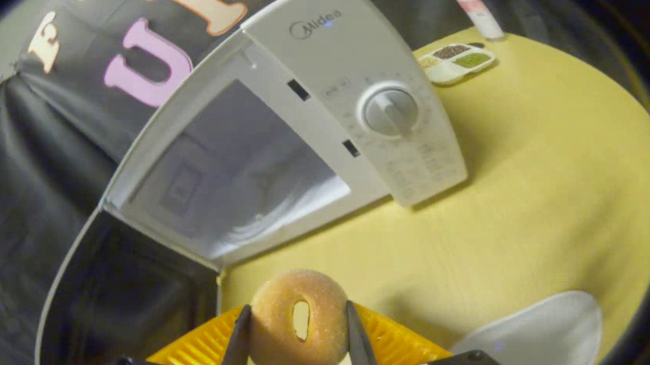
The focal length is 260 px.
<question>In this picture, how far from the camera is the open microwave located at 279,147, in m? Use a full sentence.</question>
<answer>The open microwave located at 279,147 appears at a camera distance of 0.406 meters.</answer>
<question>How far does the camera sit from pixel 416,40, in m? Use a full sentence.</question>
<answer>From the viewpoint of this photo, pixel 416,40 is 0.503 meters away.</answer>
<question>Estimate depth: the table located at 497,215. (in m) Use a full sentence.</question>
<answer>The distance from the camera to the table located at 497,215 is 0.198 meters.</answer>
